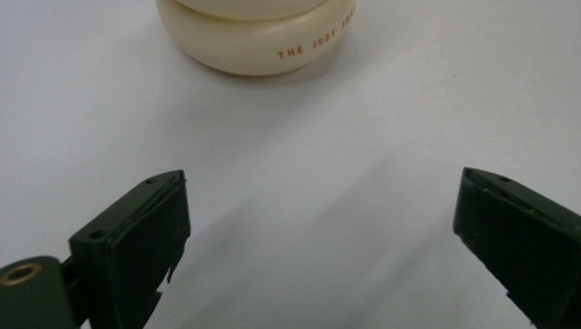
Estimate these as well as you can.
1. Could you estimate how far the surface at column 409, row 281 is from the camera?
A. 11.3 centimetres
B. 22.9 centimetres
A
2. Tell me if the surface at column 380, row 129 is beyond 26 centimetres from the camera.
A. No
B. Yes
A
3. How far is it from the surface at column 18, row 177 over to the surface at column 163, row 144?
A. 4.1 centimetres
B. 6.3 centimetres
C. 1.7 centimetres
D. 2.6 centimetres
B
4. Depth reading at the surface at column 18, row 177?
A. 20.9 centimetres
B. 33.8 centimetres
C. 8.0 centimetres
D. 12.9 centimetres
D
